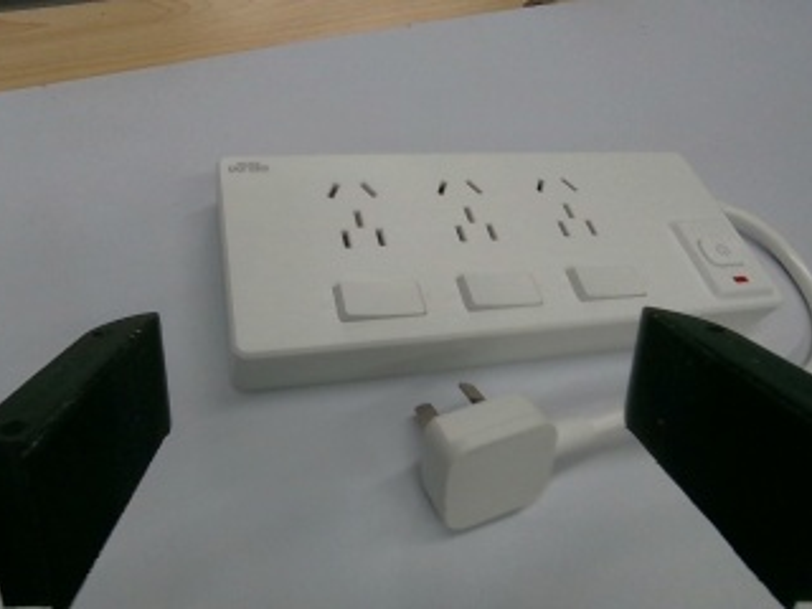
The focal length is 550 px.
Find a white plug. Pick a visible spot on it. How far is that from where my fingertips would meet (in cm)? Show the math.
Where the fingertips would meet: at (387, 341), depth ≈ 11.4 cm
White plug: at (491, 440), depth ≈ 14.9 cm
Ahead = object depth − fingertip depth = 14.9 − 11.4 = 3.5 cm
Right of the fingertips ≈ 3.1 cm
Down from the fingertips ≈ 2.9 cm
Straight-line distance = √(ahead² + right² + down²) = √(3.5² + 3.1² + 2.9²) = 5.5 cm
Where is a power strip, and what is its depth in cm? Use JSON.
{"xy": [417, 262], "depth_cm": 19.4}
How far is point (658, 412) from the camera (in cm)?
9.2
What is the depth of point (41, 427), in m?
0.065
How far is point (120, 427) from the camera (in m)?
0.083
